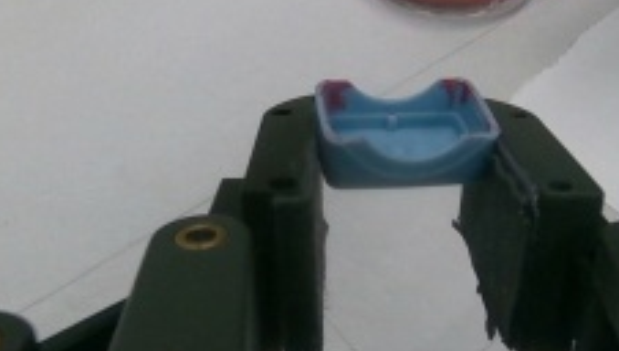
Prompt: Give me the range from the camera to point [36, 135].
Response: 21.4 centimetres.

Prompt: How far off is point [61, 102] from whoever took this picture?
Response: 22.3 centimetres.

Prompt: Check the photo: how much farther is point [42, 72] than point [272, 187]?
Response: 14.9 centimetres.

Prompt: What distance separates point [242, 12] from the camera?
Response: 25.3 centimetres.

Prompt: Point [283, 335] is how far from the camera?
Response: 8.6 centimetres.

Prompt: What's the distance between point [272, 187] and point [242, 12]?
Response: 18.3 centimetres.

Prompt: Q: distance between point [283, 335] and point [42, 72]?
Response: 18.8 centimetres.

